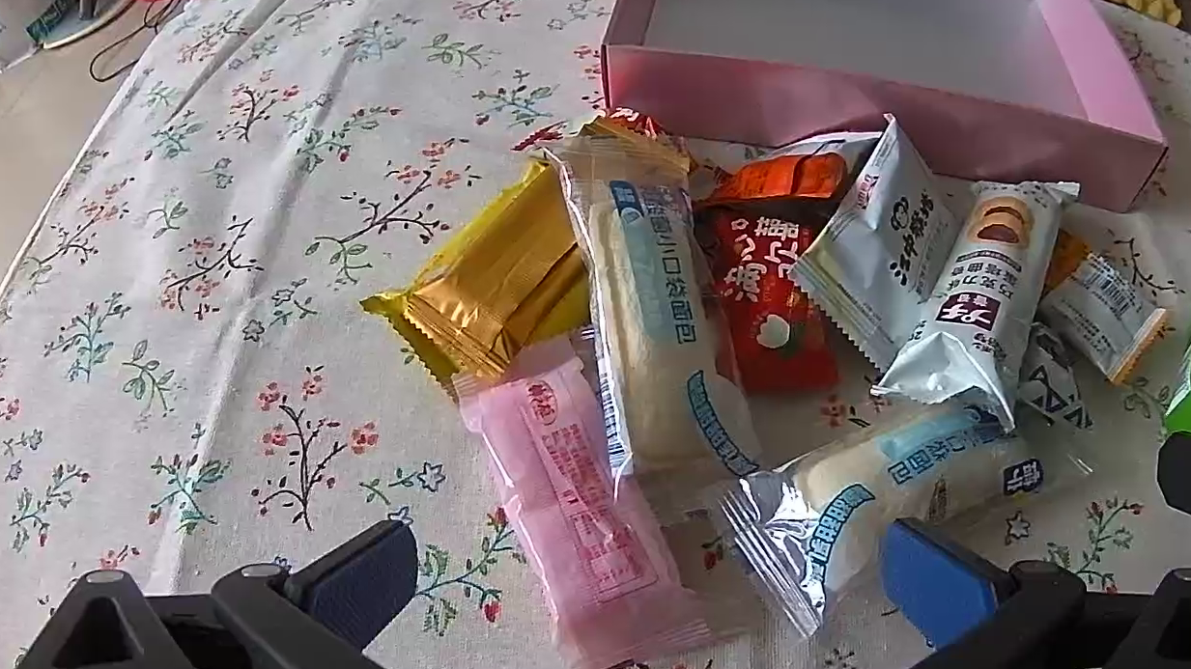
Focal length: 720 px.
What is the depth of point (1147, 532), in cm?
20.5
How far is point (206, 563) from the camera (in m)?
0.206
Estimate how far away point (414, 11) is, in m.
0.363
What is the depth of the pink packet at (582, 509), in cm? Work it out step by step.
True size ≈ 3.4 cm
Edge pixels: (521, 535), (636, 487)
Apparent size = √((636 - 521)² + (535 - 487)²) = 125 px
Distance = focal length × true size / apparent size = 720 × 3.4 / 125 = 19.6 cm
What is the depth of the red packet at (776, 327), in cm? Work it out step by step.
True size ≈ 5.9 cm
Edge pixels: (758, 215), (786, 390)
Apparent size = √((786 - 758)² + (390 - 215)²) = 177 px
Distance = focal length × true size / apparent size = 720 × 5.9 / 177 = 24.0 cm
